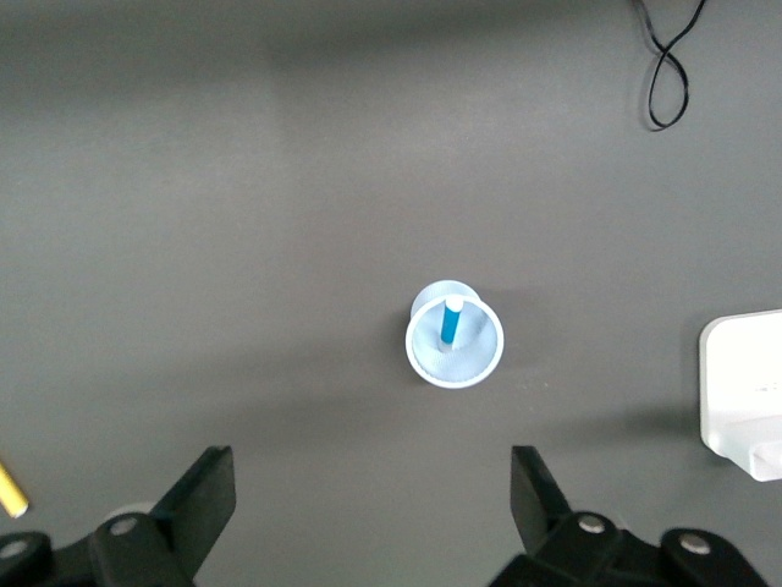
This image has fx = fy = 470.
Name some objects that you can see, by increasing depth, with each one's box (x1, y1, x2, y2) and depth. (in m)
1. blue marker: [440, 296, 464, 351], 0.424 m
2. black cable: [634, 0, 706, 131], 0.468 m
3. white plastic cup: [406, 280, 505, 389], 0.497 m

